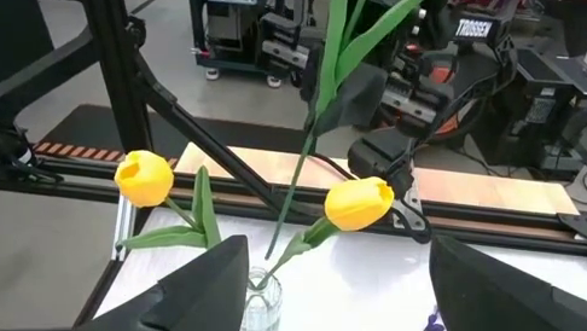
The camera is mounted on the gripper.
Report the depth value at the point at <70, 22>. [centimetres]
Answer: Around 340 centimetres
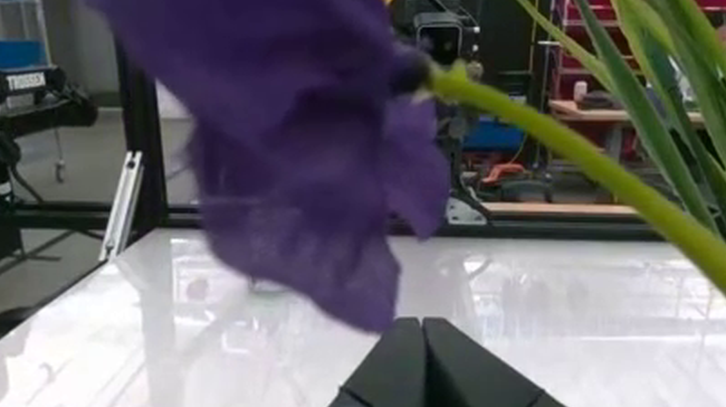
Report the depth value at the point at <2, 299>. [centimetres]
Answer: Around 257 centimetres
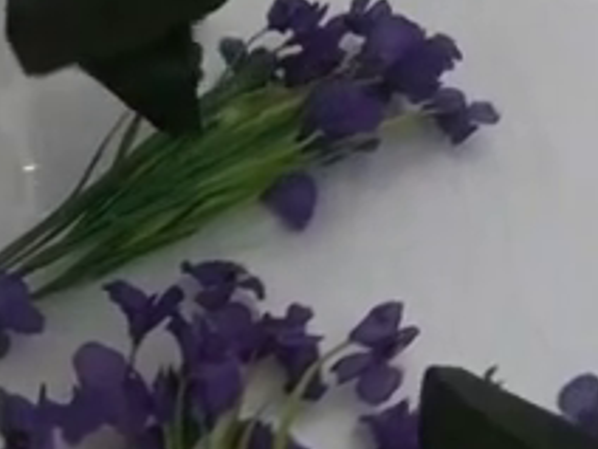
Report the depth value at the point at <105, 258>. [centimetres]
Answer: Around 33 centimetres
